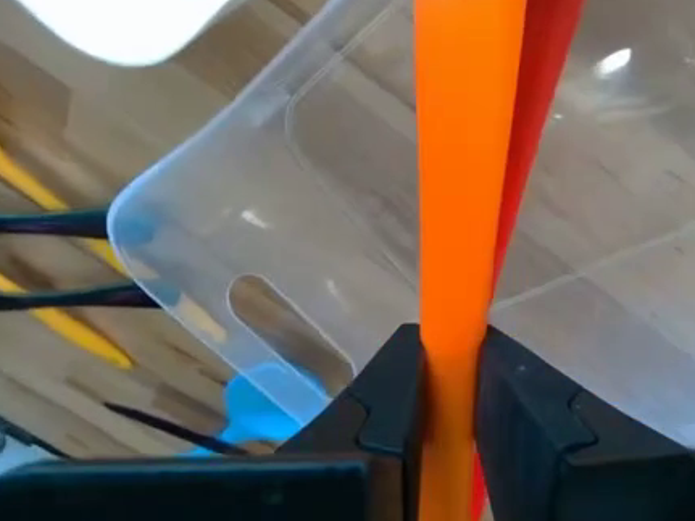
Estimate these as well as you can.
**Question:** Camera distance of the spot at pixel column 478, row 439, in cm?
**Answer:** The spot at pixel column 478, row 439 sits about 9.2 centimeters away.

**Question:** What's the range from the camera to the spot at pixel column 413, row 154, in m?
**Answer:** The depth is 0.191 meters.

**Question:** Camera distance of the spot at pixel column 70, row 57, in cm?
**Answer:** Approximately 21.9 centimeters.

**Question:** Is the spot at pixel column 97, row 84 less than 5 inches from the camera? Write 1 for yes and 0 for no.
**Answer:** 0

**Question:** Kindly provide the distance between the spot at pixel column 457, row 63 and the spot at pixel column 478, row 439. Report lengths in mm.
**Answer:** Close to 64 millimeters.

